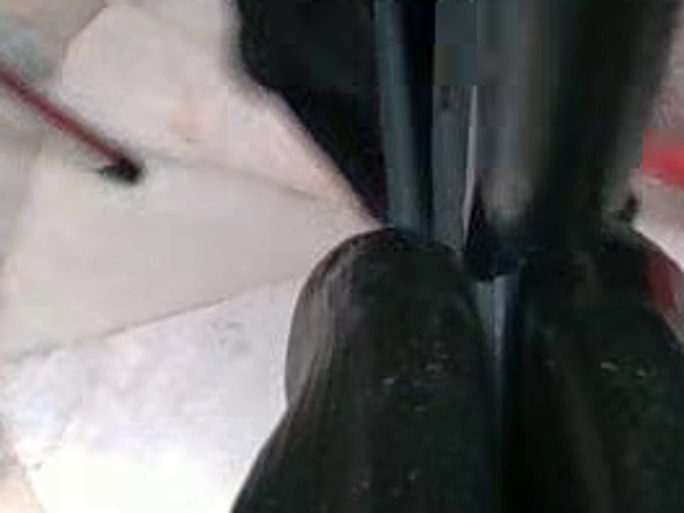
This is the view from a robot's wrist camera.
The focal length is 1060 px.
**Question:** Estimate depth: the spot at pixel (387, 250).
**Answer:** 8.2 cm

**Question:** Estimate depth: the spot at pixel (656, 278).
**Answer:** 7.6 cm

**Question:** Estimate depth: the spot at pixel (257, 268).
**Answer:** 91.3 cm

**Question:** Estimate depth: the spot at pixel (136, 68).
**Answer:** 100.0 cm

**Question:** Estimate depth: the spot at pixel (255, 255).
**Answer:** 91.7 cm

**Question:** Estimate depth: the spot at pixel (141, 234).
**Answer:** 93.2 cm

